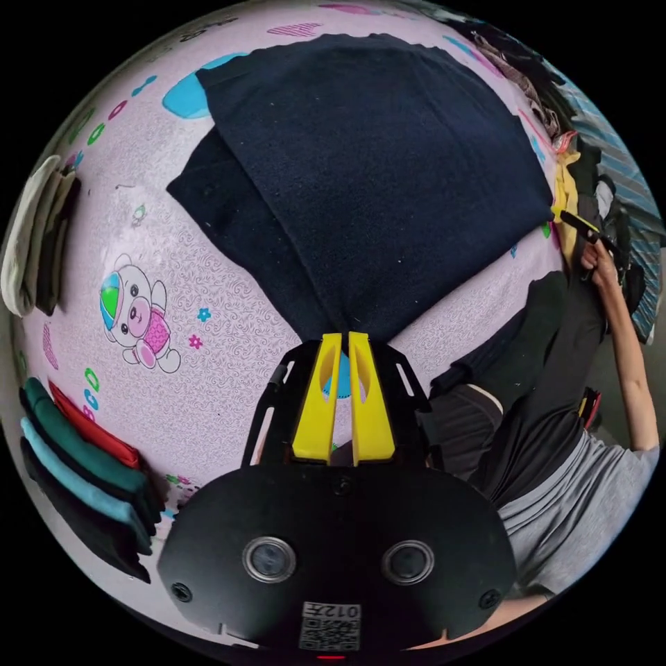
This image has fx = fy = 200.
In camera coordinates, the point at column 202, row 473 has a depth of 30.0 cm.
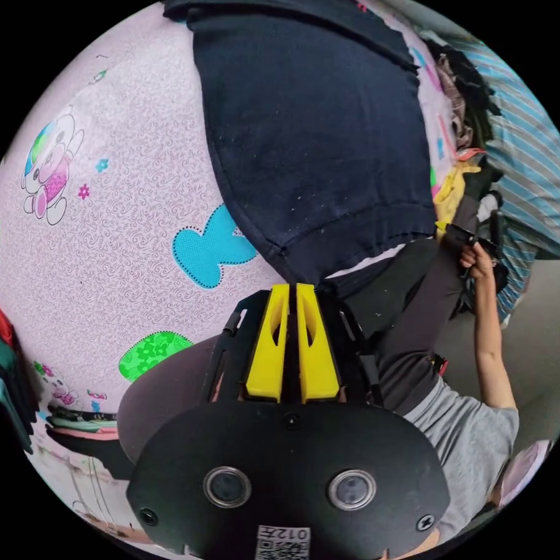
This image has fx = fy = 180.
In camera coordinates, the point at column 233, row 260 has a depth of 27.3 cm.
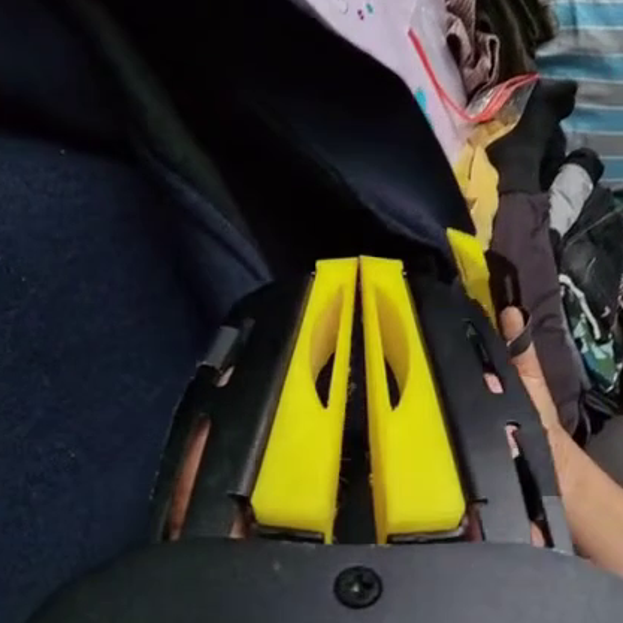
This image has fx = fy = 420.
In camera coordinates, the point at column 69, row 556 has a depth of 16.5 cm.
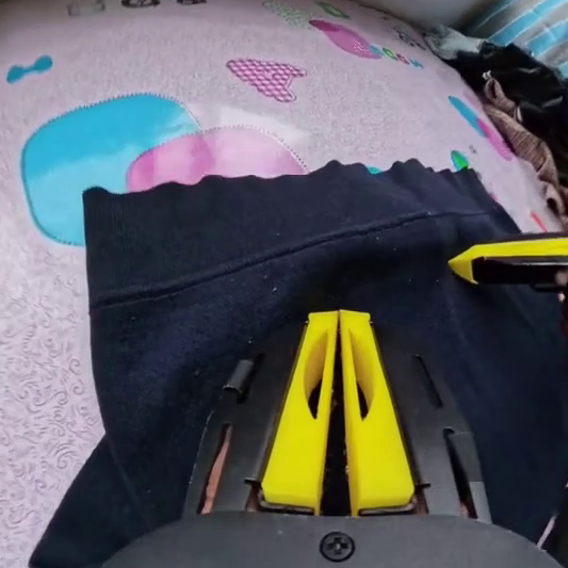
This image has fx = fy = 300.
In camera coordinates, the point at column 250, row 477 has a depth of 6.1 cm.
